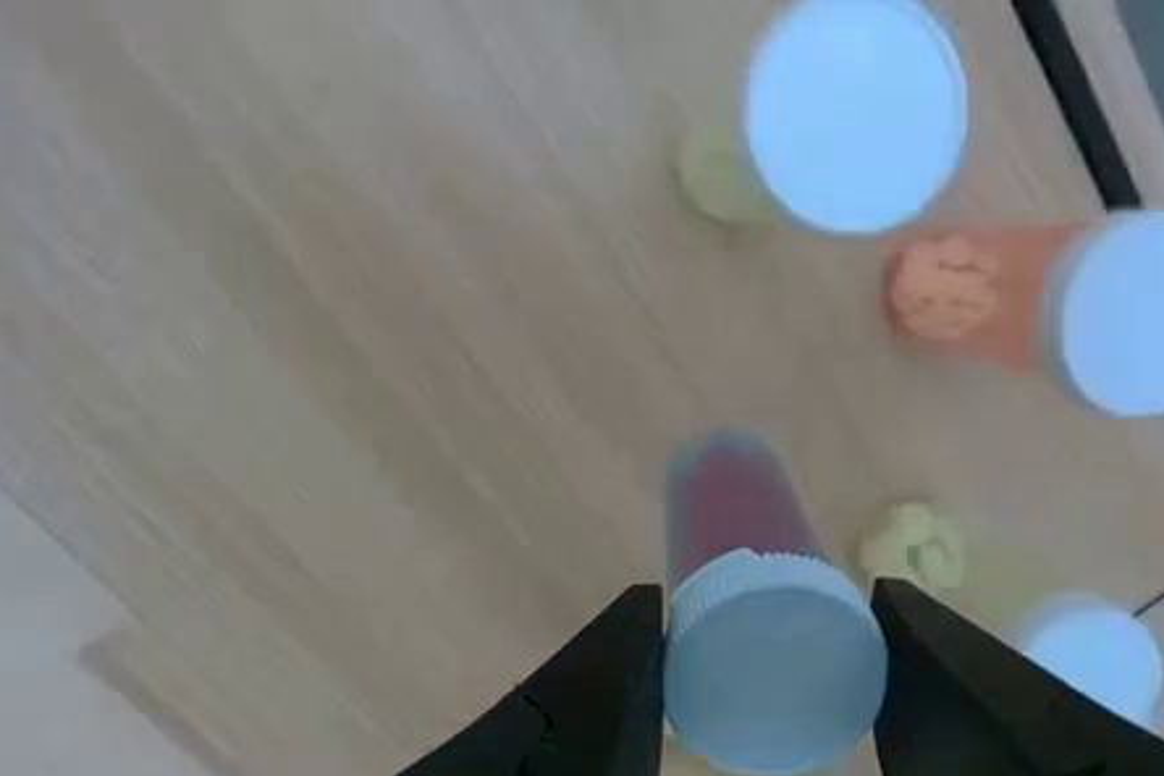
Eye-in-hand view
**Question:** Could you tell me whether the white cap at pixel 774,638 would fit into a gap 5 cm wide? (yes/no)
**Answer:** Yes

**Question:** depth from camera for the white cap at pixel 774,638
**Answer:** 9.2 cm

